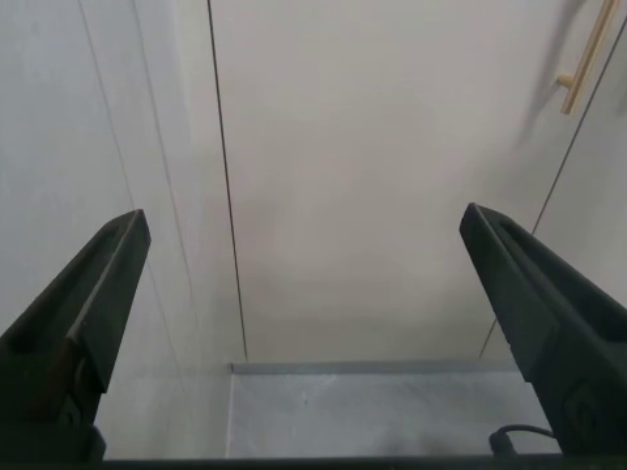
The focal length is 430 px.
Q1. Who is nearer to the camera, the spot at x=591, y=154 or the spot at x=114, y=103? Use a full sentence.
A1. Of the spot at x=591, y=154 and the spot at x=114, y=103, the shallower in depth is the spot at x=114, y=103.

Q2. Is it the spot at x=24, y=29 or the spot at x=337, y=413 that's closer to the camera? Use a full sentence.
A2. For the spot at x=24, y=29 versus the spot at x=337, y=413, closer to the camera is the spot at x=24, y=29.

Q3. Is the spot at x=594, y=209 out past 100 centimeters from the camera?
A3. No.

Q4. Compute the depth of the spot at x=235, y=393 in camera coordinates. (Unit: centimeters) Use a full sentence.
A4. From the viewpoint of this photo, the spot at x=235, y=393 is 75.6 centimeters away.

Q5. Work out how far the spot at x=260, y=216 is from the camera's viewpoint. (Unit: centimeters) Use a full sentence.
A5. From the viewpoint of this photo, the spot at x=260, y=216 is 49.8 centimeters away.

